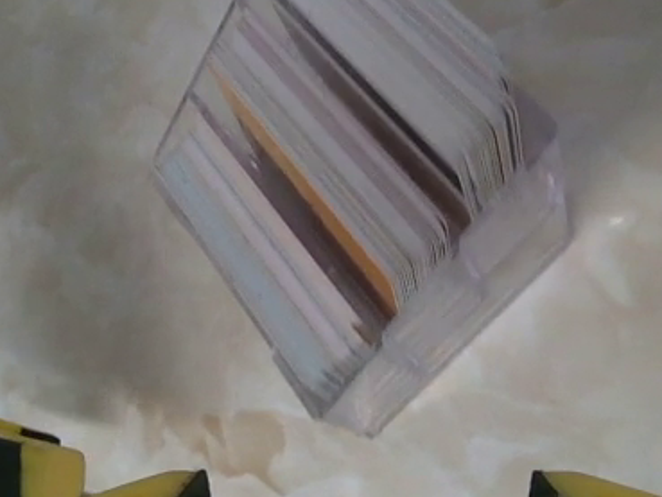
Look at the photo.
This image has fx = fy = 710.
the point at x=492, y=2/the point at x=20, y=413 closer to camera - the point at x=492, y=2
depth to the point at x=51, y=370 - 0.329 m
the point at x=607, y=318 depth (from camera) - 0.194 m
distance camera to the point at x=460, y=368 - 0.218 m
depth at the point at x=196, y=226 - 0.206 m
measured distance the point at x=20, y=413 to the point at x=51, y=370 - 0.030 m
